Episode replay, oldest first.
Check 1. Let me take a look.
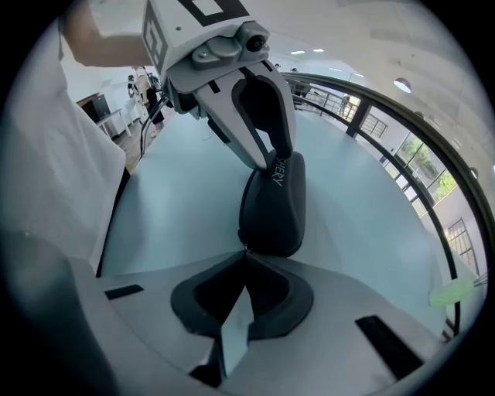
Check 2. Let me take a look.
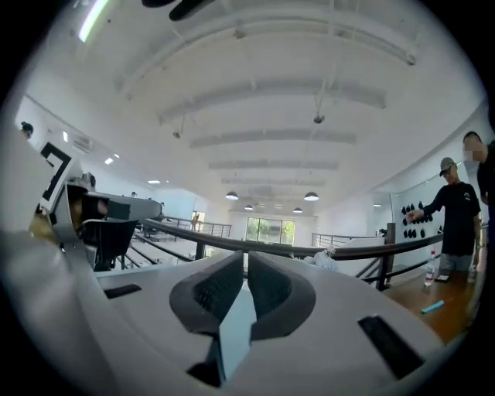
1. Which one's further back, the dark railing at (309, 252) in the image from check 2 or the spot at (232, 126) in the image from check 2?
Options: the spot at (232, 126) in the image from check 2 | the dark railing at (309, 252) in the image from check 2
the spot at (232, 126) in the image from check 2
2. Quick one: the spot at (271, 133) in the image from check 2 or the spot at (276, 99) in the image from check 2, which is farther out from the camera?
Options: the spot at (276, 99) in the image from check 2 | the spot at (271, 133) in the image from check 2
the spot at (271, 133) in the image from check 2
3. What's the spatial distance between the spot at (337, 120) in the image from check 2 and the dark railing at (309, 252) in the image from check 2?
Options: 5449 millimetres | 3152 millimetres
3152 millimetres
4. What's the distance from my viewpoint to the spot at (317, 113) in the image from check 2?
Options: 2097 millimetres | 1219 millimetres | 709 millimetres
2097 millimetres
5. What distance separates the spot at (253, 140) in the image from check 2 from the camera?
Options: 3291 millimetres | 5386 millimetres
3291 millimetres
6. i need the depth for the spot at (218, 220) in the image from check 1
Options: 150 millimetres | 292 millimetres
150 millimetres
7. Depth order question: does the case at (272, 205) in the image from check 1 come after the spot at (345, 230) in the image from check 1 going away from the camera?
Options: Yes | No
No
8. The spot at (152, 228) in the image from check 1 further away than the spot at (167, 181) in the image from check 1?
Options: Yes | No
No
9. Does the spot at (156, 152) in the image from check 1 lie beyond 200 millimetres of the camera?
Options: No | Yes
Yes
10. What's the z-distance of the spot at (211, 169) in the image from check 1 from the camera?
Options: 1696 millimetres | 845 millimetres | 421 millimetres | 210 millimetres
210 millimetres
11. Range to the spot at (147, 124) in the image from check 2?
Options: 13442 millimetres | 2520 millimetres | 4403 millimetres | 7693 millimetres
2520 millimetres
